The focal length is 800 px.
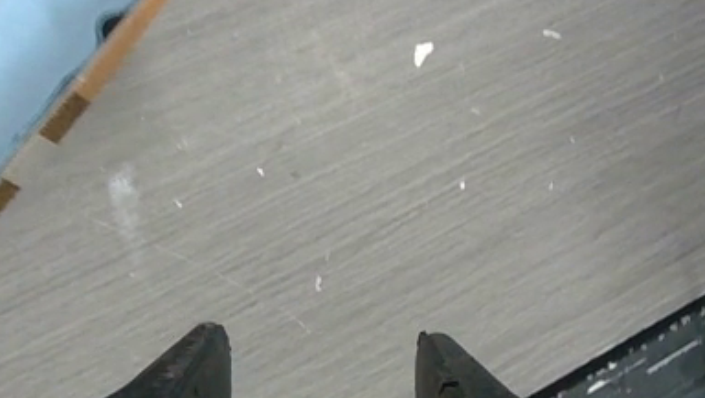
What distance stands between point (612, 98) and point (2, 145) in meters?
0.27

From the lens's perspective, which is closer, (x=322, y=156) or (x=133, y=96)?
(x=133, y=96)

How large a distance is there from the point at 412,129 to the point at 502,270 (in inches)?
3.50

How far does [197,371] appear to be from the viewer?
0.11m

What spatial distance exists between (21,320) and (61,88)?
10.4 cm

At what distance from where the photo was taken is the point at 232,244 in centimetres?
31.9

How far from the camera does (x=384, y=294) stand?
35.6 centimetres

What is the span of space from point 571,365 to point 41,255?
273 millimetres

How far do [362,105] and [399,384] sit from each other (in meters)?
0.14

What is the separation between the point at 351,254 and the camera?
344 millimetres

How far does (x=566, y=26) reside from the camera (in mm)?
358

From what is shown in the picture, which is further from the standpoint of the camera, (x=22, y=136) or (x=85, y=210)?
(x=85, y=210)

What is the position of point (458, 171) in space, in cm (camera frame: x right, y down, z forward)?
(4.7, -1.2, 35.5)

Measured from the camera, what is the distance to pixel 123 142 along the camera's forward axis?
29.1cm

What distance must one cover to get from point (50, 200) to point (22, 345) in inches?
2.28

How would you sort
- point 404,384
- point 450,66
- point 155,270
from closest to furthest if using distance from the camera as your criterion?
1. point 155,270
2. point 450,66
3. point 404,384

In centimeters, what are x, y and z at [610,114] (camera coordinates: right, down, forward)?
(12.2, -4.0, 38.3)

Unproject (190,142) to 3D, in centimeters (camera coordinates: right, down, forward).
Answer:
(-6.2, -2.1, 30.1)

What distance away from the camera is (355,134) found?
329 mm

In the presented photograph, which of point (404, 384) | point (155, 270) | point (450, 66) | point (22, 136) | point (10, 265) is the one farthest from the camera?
point (404, 384)

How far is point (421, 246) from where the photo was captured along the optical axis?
0.36 meters

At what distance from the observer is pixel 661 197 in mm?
412

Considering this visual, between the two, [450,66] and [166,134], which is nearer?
[166,134]
